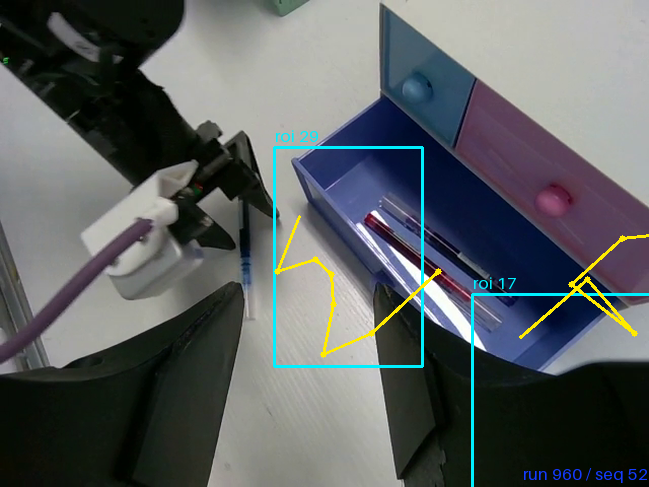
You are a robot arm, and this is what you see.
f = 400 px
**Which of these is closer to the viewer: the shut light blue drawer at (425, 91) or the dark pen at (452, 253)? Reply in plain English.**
In the comparison between the shut light blue drawer at (425, 91) and the dark pen at (452, 253), the closer to the camera is the shut light blue drawer.

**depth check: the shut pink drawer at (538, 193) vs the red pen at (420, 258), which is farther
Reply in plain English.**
Of the shut pink drawer at (538, 193) and the red pen at (420, 258), the more distant from the viewpoint is the red pen.

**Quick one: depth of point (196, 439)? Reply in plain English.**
Point (196, 439) has a depth from the camera of 10 cm.

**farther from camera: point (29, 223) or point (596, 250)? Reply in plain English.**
Of point (29, 223) and point (596, 250), the camera is farther from point (29, 223).

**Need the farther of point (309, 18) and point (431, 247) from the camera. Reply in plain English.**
Looking at point (309, 18) and point (431, 247), the one further back is point (309, 18).

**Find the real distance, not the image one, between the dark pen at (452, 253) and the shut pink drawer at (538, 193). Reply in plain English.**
Between the dark pen at (452, 253) and the shut pink drawer at (538, 193), the distance is 11 cm.

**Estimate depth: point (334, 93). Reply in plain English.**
Point (334, 93) lies at roughly 42 cm from the camera.

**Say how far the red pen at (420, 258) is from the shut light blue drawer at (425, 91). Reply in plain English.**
The segment joining the red pen at (420, 258) and the shut light blue drawer at (425, 91) has a length of 14 cm.

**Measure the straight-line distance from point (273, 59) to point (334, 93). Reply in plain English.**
The estimated distance from point (334, 93) to point (273, 59) is 9 cm.

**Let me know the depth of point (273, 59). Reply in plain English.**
The range from the camera to point (273, 59) is 44 cm.

